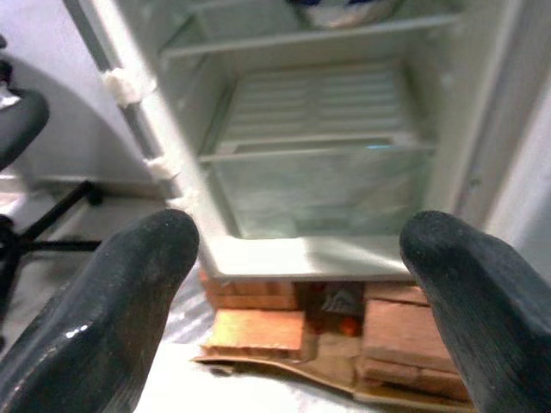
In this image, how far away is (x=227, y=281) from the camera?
726 millimetres

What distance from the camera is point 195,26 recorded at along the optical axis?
0.458m

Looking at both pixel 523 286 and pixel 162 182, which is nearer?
pixel 523 286

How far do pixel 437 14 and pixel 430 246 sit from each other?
1.431 ft

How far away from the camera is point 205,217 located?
2.048 ft

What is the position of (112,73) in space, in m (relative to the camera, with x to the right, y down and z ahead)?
(-0.189, -0.153, 0.399)

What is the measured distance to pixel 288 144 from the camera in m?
0.559

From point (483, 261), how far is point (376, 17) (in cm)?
42.3

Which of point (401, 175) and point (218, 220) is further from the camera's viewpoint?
point (218, 220)

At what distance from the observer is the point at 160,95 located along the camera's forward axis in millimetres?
473

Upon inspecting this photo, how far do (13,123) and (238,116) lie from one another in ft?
1.905

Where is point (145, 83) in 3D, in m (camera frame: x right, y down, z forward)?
(-0.167, -0.157, 0.441)

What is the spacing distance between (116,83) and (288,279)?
45.5 centimetres

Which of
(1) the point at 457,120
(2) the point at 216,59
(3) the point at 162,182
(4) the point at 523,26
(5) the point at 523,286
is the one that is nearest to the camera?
(5) the point at 523,286

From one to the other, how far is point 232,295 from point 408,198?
0.428 meters

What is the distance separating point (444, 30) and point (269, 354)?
67.6 centimetres

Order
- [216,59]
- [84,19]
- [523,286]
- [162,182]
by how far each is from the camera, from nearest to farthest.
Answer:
[523,286] → [84,19] → [162,182] → [216,59]

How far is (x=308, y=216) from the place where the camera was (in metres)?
0.682

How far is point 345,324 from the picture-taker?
0.821m

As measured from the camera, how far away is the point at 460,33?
15.94 inches

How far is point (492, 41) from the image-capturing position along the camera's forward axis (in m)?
0.326

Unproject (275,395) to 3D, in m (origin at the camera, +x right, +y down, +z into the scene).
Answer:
(-0.003, 0.405, 0.746)

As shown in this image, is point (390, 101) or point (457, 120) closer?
point (457, 120)
